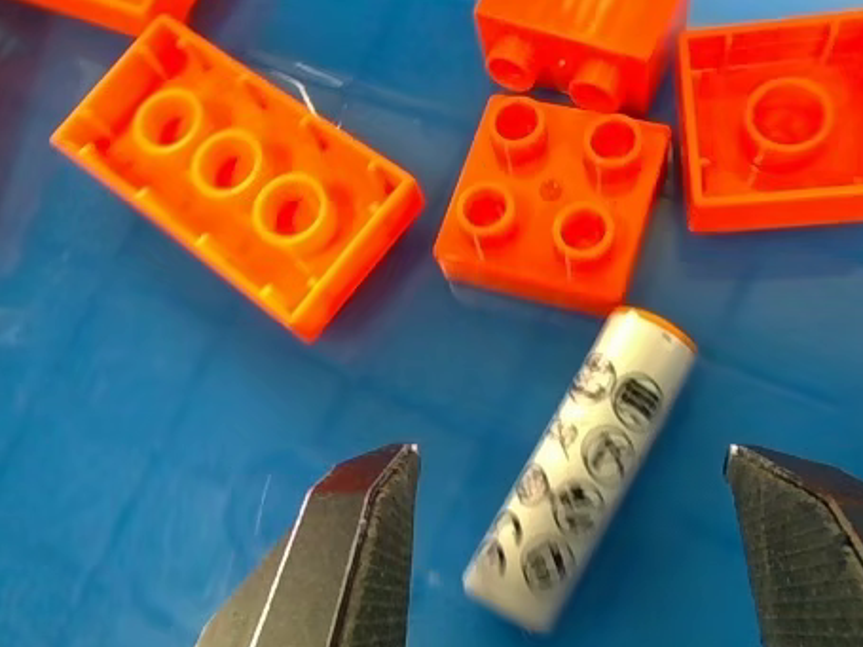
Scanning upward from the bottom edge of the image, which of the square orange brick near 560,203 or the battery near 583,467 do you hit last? the square orange brick
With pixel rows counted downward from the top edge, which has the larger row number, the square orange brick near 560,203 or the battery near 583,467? the battery
